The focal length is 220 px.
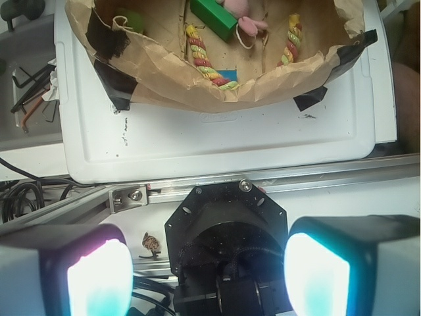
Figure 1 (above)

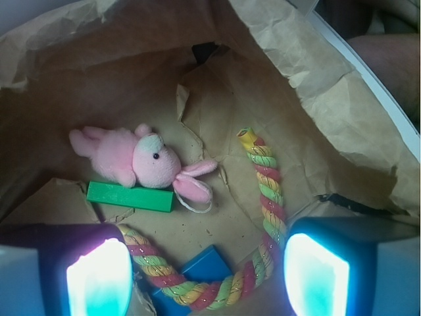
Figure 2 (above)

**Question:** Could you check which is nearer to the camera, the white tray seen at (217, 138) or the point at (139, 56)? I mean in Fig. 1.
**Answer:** The point at (139, 56) is closest.

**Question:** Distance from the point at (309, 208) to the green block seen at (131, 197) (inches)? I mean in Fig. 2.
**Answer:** Approximately 6.0 inches.

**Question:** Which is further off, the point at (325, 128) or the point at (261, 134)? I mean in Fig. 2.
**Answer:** The more distant is the point at (261, 134).

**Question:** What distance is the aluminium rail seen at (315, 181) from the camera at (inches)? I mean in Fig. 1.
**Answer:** Its depth is about 11.5 inches.

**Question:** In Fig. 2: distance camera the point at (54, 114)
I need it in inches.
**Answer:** Looks like 7.0 inches.

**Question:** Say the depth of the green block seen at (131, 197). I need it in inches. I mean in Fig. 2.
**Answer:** Around 6.8 inches.

